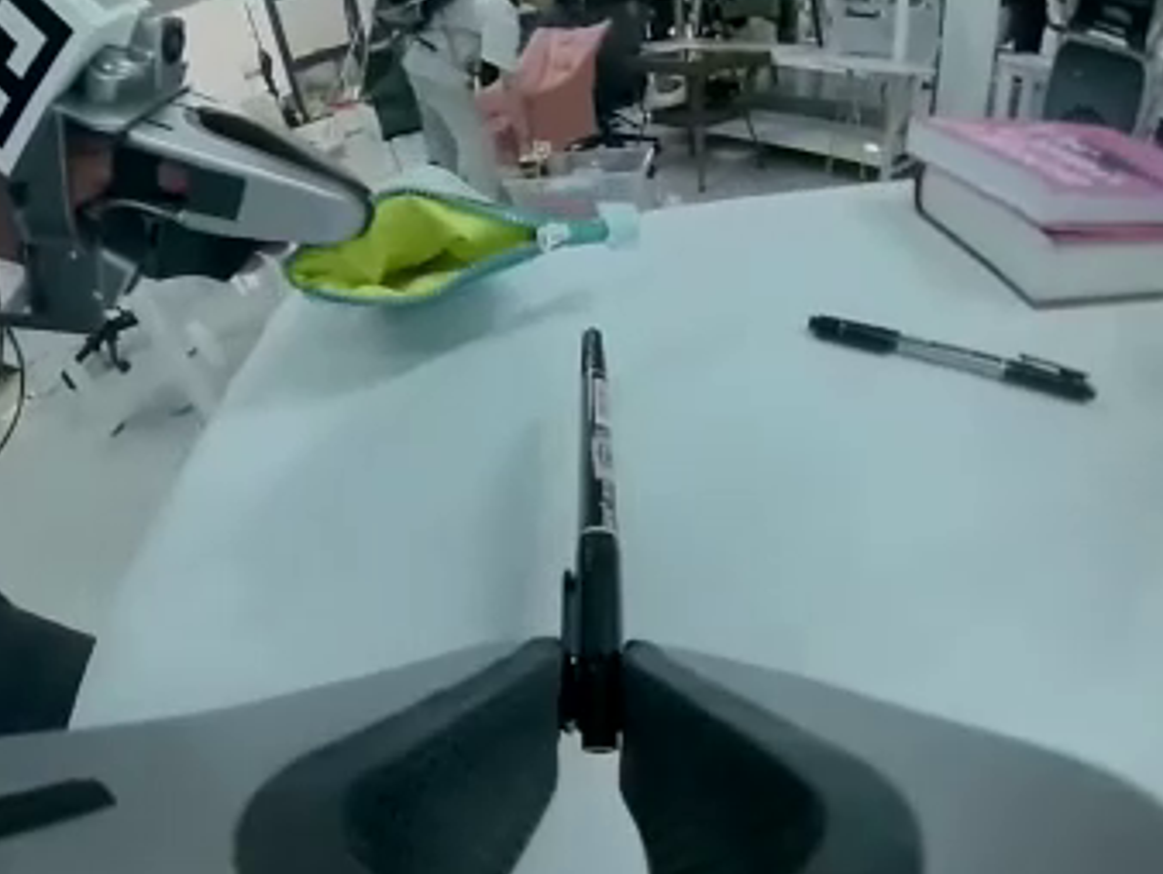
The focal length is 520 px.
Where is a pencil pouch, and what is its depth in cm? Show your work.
Location: (428, 242)
Edge pixels: (462, 197), (462, 287)
Apparent size = 287 - 197 = 90 px
True size: about 4.4 cm
Distance from the camera = focal length * true size / apparent size = 520 * 4.4 / 90 = 25.4 cm
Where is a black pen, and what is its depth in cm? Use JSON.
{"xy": [1023, 373], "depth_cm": 21.2}
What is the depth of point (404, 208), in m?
0.226
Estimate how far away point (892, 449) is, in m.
0.199
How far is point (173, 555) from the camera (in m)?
0.191
